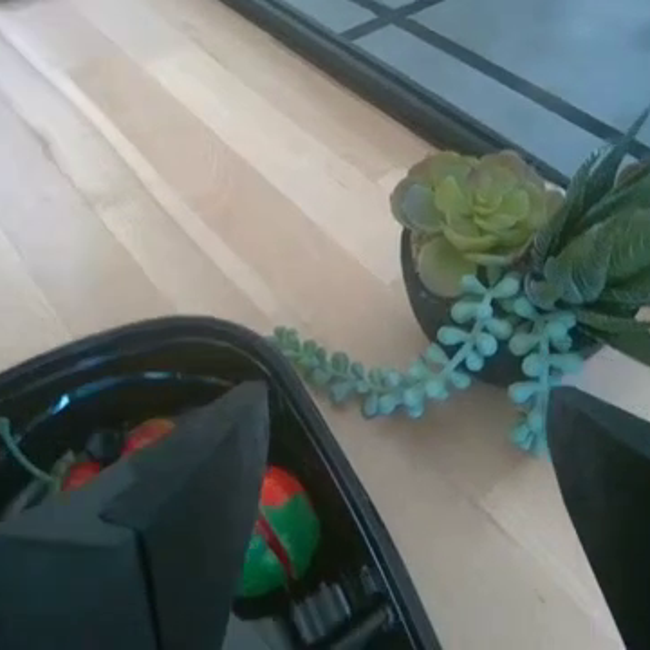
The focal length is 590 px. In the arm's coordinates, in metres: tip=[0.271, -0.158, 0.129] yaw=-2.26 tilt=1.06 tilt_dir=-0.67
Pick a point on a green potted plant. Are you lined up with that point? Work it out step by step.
Green potted plant: pixel (542, 260)
Going straight down, the gripper lands at: (402, 576)
Offset right in the image ≈ 0.054 m
Offset up in the image ≈ 0.098 m
Image right, in the arm's axes = (cos(yaw), sin(yaw)) = (cos(-2.26), sin(-2.26)) = (-0.636, -0.772)
Image up, in the arm's axes = (-sin(yaw), cos(yaw)) = (0.772, -0.636)
Move = offset right × image right + offset up × image up = 0.054 × (-0.636, -0.772) + 0.098 × (0.772, -0.636) = (0.041, -0.104) m
Target = tip + move = (0.271, -0.158) + (0.041, -0.104) = (0.312, -0.262) m
Distance to move = √(0.041² + (-0.104)²) = 0.112 m
Lined up (within 0.02 m)? 0.112 ≥ 0.02, so no
